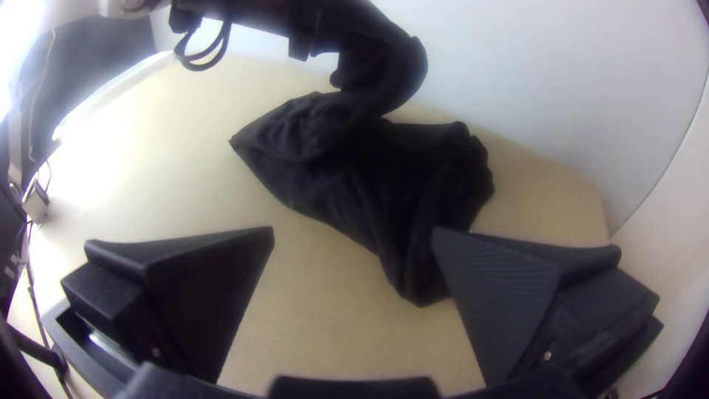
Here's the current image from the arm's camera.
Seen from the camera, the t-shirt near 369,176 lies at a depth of 264 mm.
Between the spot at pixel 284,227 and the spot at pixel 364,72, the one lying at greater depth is the spot at pixel 284,227.
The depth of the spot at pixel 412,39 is 193 mm.
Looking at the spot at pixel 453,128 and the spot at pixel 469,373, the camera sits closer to the spot at pixel 469,373.
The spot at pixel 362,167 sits 278 mm from the camera.
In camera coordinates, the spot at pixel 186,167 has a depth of 317 mm.
